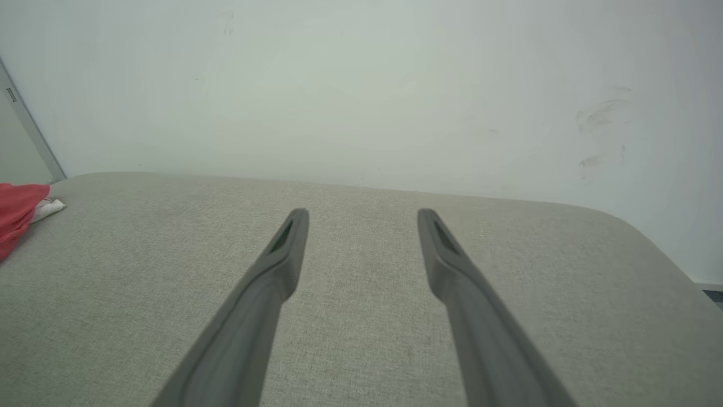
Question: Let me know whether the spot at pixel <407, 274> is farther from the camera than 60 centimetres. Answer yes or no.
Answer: No.

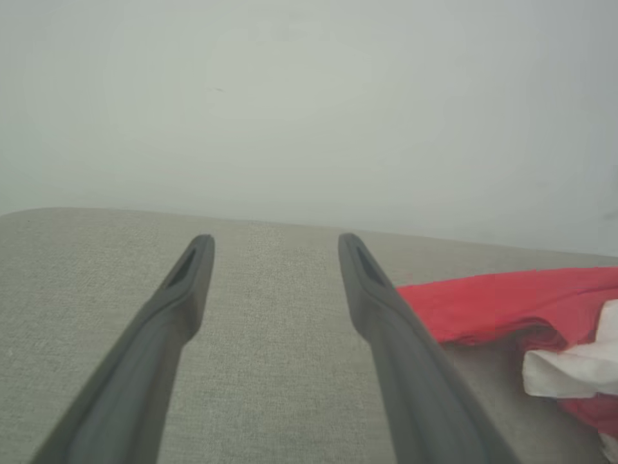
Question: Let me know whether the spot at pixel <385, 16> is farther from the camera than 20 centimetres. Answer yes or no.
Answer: Yes.

